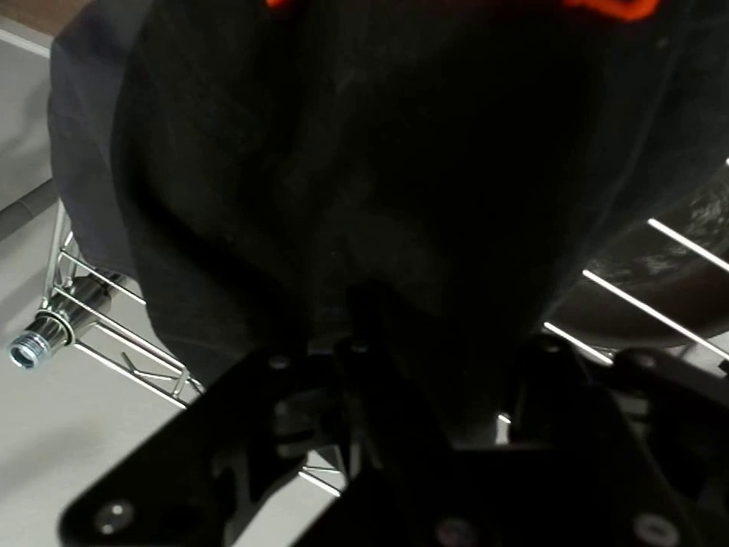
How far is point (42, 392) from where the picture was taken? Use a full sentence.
The depth of point (42, 392) is 0.636 m.

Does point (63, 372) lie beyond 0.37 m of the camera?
Yes

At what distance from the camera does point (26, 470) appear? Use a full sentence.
Point (26, 470) has a depth from the camera of 0.566 m.

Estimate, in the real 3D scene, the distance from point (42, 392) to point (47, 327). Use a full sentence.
A straight line from point (42, 392) to point (47, 327) would be 0.395 m long.

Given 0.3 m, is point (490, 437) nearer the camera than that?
Yes

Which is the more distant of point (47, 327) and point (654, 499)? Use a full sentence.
When point (47, 327) and point (654, 499) are compared by camera distance, the farther is point (47, 327).

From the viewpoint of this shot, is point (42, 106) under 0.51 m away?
No

